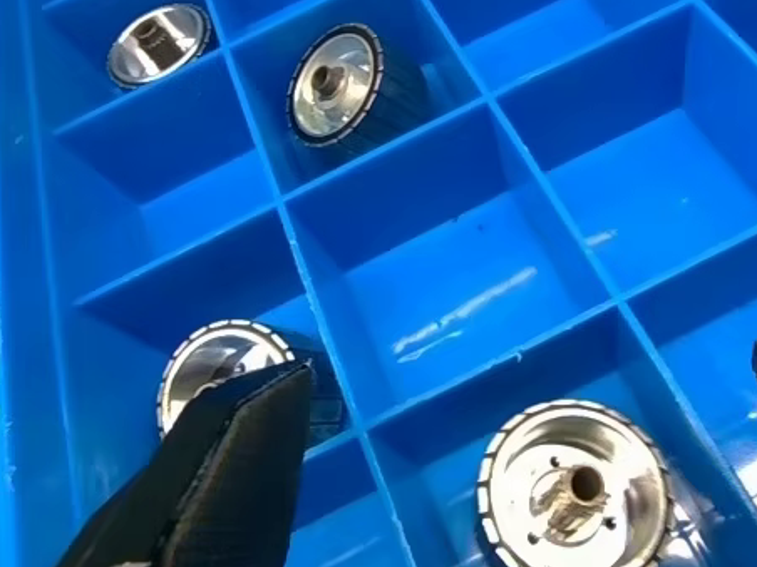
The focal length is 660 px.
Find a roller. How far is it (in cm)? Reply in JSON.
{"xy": [573, 504], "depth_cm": 11.9}
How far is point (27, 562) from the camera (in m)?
0.103
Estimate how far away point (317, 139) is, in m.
0.166
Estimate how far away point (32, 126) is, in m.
0.162
